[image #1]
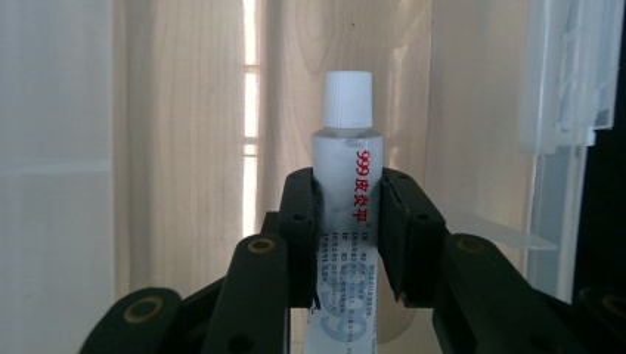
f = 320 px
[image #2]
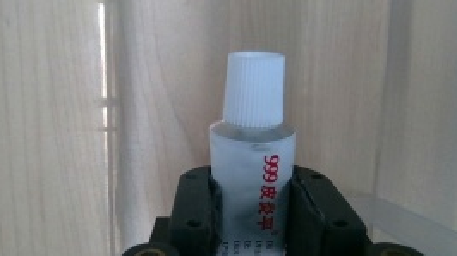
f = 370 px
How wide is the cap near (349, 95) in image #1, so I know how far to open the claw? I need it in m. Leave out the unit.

0.013

